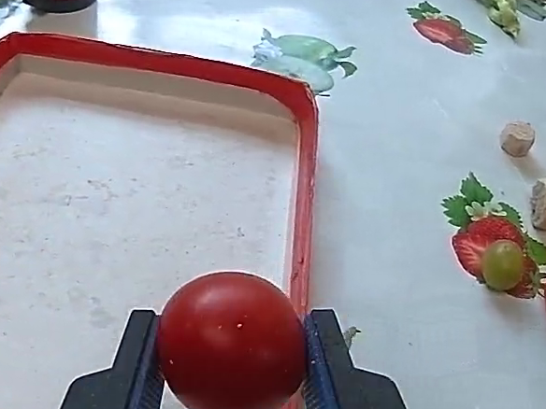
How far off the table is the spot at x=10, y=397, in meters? Around 0.000 m
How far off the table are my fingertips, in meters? Around 0.115 m
